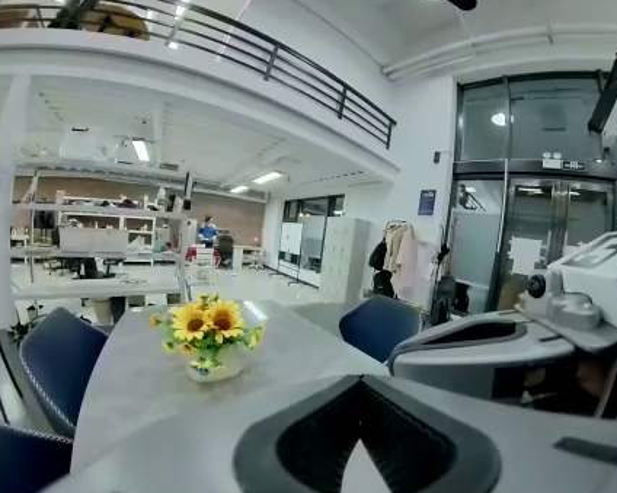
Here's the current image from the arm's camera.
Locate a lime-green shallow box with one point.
not found

